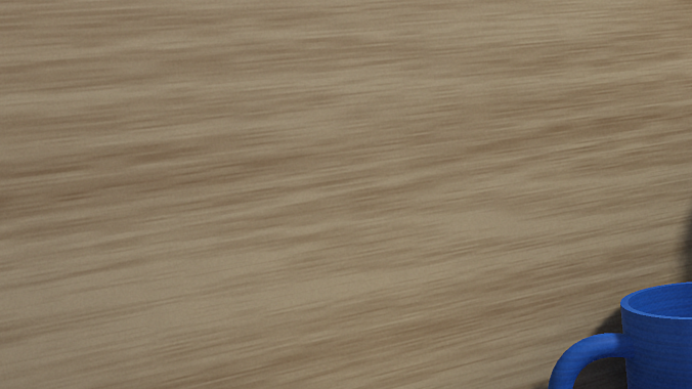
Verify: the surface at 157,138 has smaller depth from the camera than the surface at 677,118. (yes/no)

Yes

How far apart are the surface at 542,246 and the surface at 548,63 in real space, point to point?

7.8 cm

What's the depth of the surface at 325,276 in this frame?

34.6 cm

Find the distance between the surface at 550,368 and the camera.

39.0 cm

